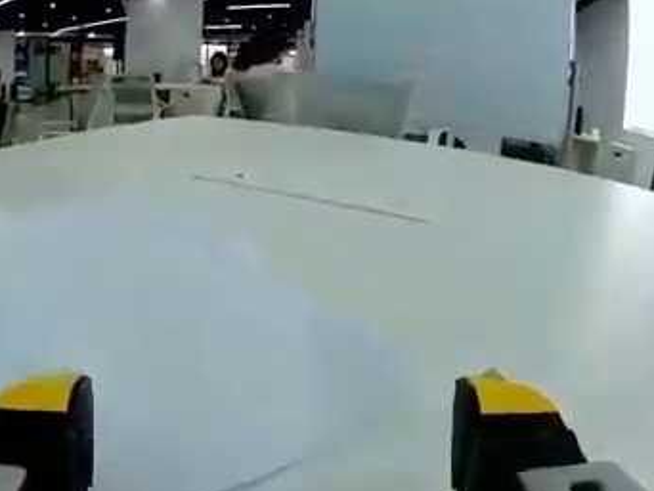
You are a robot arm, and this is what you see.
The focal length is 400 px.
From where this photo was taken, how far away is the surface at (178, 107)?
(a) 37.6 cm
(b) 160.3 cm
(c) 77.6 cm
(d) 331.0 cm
(d) 331.0 cm

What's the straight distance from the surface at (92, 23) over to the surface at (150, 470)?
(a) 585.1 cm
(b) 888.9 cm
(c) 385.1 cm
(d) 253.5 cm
(a) 585.1 cm

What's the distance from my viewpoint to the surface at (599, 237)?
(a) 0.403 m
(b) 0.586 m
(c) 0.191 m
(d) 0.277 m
(a) 0.403 m

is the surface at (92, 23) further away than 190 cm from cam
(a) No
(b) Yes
(b) Yes

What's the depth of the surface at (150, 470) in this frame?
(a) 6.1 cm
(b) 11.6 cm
(b) 11.6 cm

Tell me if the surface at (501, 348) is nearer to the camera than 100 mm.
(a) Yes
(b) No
(b) No

